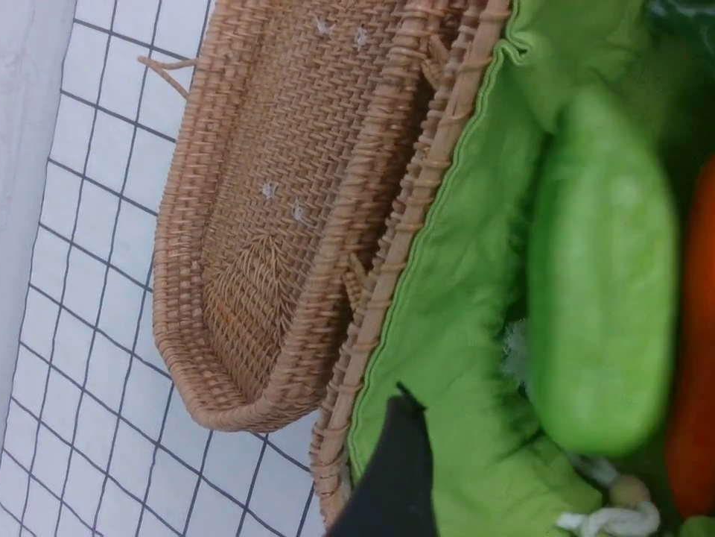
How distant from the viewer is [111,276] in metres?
0.462

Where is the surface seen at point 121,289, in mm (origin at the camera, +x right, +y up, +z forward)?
(-159, -14, 456)

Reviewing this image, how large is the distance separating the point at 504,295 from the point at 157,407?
277mm

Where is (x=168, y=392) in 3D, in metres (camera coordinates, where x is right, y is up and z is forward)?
(-0.123, -0.081, 0.439)

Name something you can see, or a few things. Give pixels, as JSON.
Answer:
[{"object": "cucumber", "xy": [601, 275]}]

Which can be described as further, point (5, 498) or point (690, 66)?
point (5, 498)

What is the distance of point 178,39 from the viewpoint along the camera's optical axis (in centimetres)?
42.6

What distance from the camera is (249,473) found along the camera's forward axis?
40.3cm

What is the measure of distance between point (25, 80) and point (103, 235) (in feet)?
0.398

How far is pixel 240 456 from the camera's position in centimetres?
40.7

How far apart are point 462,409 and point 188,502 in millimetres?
253

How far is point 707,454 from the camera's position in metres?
0.225

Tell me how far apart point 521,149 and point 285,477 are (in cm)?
24.8

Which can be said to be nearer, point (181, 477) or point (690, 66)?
point (690, 66)

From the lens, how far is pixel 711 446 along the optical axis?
223 millimetres

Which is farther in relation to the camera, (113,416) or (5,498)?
(5,498)

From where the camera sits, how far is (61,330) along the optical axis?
0.496m

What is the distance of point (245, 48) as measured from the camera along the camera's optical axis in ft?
1.161
